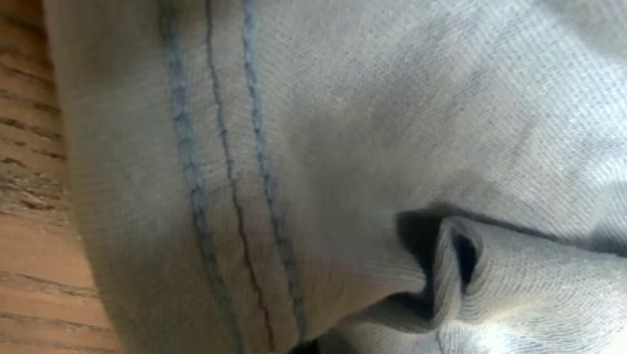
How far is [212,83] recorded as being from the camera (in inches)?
2.36

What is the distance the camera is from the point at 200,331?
8.1 centimetres

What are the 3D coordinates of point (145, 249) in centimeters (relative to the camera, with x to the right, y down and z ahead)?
(-2.5, 1.1, 7.1)

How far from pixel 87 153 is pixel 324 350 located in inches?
2.06

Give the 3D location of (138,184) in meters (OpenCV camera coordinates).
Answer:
(-0.024, 0.001, 0.065)

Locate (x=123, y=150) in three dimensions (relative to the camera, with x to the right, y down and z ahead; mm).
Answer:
(-24, -3, 62)

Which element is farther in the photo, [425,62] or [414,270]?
[414,270]

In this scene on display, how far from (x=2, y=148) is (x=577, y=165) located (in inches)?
3.21

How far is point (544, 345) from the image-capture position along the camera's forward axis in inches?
3.75

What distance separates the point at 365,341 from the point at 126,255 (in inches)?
1.91

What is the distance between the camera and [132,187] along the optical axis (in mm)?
65

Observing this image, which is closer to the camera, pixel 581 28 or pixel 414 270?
pixel 581 28

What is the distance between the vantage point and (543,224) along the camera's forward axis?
0.267ft

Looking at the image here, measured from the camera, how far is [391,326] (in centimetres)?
9.0

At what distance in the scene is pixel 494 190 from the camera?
0.249 feet

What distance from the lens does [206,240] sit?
0.238ft

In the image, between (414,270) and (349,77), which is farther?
(414,270)

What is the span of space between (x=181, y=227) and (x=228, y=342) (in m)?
0.025

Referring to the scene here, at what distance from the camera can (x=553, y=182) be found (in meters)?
0.076

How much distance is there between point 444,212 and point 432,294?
17 mm
